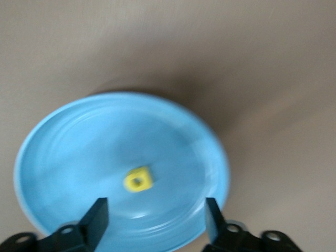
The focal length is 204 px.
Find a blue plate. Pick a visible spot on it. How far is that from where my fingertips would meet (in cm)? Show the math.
Where the fingertips would meet: pixel (156, 205), depth ≈ 16.4 cm
Blue plate: pixel (63, 141), depth ≈ 18.7 cm
Forward = object depth − fingertip depth = 18.7 − 16.4 = 2.3 cm
Right of the fingertips ≈ -8.8 cm
Down from the fingertips ≈ -5.0 cm
Total distance = √(forward² + right² + down²) = √(2.3² + (-8.8)² + (-5.0)²) = 10.4 cm
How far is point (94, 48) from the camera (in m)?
0.167
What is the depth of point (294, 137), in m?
0.214
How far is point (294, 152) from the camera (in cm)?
22.1
